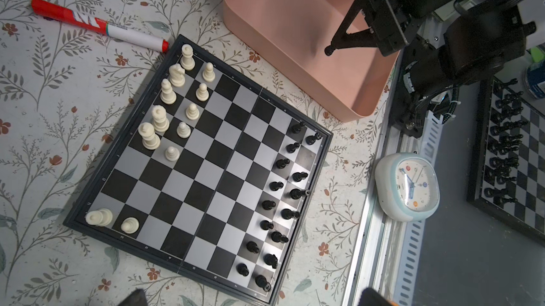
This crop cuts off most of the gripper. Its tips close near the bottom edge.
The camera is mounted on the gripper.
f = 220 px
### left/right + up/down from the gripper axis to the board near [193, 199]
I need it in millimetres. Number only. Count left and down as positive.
(+68, +50)

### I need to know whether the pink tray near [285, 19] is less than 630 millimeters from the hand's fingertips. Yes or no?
Yes.

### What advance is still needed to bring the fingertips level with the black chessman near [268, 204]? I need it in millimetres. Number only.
169

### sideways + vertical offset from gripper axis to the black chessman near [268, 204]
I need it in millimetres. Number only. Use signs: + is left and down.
(-23, +64)

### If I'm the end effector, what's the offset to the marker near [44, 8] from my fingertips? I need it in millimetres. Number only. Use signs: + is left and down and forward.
(+234, -139, +242)

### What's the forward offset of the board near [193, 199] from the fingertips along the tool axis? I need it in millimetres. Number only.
160

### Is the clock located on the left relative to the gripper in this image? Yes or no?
No.

